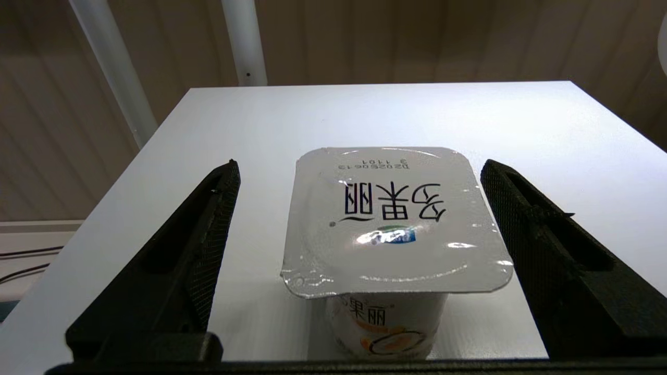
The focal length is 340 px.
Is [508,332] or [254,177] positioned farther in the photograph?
[254,177]

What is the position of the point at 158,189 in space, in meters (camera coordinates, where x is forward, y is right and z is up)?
(0.207, -0.108, 0.000)

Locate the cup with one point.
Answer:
(396, 223)

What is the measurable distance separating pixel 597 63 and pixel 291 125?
2.012 feet

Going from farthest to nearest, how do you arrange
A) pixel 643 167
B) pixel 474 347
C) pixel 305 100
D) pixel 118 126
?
1. pixel 118 126
2. pixel 305 100
3. pixel 643 167
4. pixel 474 347

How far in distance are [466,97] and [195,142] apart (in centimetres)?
22.8

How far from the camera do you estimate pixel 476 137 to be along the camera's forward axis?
0.243 meters

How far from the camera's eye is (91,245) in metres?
0.174

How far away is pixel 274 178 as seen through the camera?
21.1cm

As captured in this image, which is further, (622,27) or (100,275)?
(622,27)

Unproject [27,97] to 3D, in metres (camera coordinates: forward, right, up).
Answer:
(0.621, -0.565, 0.169)

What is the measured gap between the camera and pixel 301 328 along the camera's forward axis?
0.135 m

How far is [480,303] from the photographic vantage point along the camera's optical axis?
5.53 inches

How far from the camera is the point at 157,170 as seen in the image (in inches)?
8.81

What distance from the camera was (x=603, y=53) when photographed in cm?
57.4

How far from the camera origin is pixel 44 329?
0.453 ft

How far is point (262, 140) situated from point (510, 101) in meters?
0.210

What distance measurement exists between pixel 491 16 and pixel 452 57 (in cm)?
8.0
